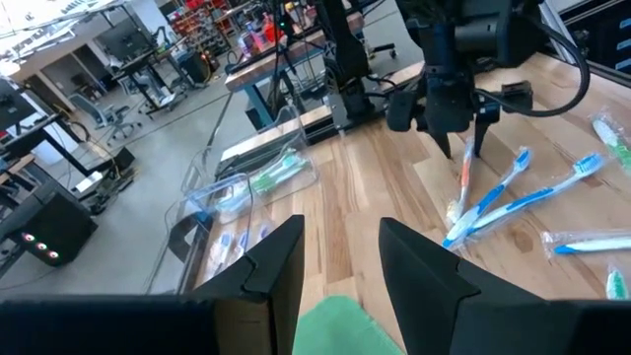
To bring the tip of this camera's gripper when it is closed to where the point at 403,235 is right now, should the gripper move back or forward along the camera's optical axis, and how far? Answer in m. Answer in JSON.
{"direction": "back", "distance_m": 0.021}

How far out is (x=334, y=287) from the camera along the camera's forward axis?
0.415 m

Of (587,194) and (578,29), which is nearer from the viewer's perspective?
(587,194)

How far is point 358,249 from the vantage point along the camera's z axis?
44.5 centimetres

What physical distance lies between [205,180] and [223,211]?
0.346 ft

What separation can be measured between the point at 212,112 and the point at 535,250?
4664 millimetres

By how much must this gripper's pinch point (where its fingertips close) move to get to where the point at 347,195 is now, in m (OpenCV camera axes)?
(0.041, 0.007, 0.433)

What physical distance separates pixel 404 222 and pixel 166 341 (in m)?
0.435

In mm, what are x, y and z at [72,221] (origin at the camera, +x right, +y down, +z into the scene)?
(-2401, 405, 3094)

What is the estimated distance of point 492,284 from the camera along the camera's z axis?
0.063m

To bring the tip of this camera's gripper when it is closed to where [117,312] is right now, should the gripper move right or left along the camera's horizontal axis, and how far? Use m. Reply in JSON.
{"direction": "left", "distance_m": 0.032}

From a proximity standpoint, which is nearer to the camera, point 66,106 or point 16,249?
point 16,249

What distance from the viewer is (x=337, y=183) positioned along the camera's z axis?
1.900ft

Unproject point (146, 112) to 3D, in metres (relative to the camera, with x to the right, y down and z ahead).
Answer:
(-3.086, -1.213, 5.724)

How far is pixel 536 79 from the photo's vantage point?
0.555 metres

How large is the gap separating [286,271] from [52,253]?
12.340 ft

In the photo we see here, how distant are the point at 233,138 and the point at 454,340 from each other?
356.7 centimetres

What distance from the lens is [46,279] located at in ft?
9.596

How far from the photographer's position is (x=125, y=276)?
2.383 m

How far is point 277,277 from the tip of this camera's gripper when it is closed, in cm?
4.8

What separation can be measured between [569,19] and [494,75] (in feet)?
0.592

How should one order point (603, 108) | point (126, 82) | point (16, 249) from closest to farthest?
1. point (603, 108)
2. point (16, 249)
3. point (126, 82)

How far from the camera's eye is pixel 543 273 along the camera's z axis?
317mm

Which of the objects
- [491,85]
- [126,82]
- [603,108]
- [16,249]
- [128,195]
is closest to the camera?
[603,108]

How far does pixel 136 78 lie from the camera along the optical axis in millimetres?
5479

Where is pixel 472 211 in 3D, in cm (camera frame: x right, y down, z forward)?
(19.4, 3.9, 39.8)

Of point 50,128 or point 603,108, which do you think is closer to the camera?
point 603,108
